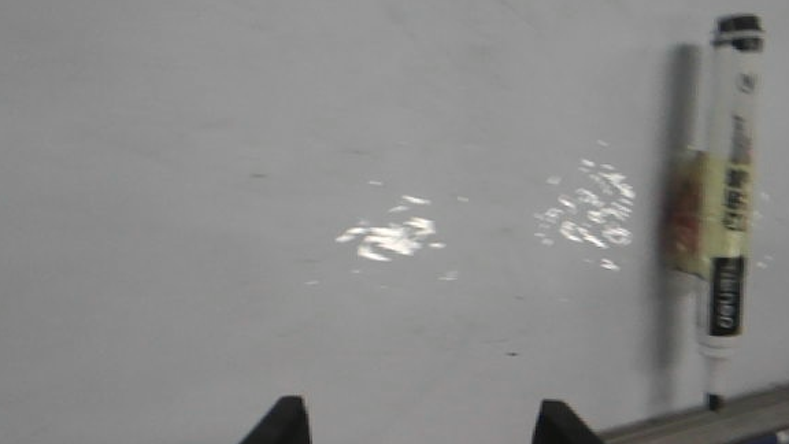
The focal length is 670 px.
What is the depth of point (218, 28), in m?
0.179
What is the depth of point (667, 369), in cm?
25.2
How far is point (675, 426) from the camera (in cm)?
25.8
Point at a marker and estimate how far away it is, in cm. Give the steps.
Location: (728, 173)
Opposite edges: (711, 409), (739, 15)
Apparent size = sqrt((739 - 711)**2 + (409 - 15)**2) = 395 px
True size ~ 14.1 cm
Depth = focal length * true size / apparent size = 670 * 14.1 / 395 = 23.9 cm
